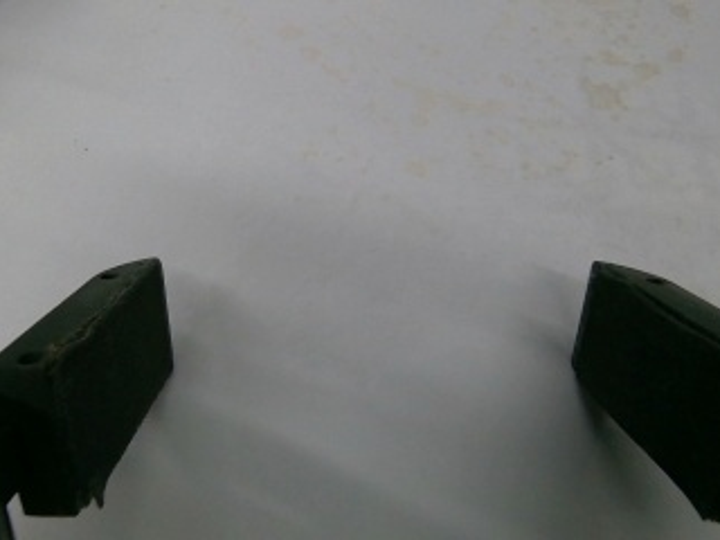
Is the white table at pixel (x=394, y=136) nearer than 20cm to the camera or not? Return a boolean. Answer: True
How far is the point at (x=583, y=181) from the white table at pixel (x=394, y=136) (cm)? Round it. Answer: About 5cm, straight-line.
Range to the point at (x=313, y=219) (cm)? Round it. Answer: 12cm from the camera.
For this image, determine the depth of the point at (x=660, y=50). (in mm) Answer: Somewhere near 149mm.
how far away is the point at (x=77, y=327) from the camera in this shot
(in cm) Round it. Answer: 6cm, roughly.
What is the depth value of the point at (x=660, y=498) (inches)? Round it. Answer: 4in or so.
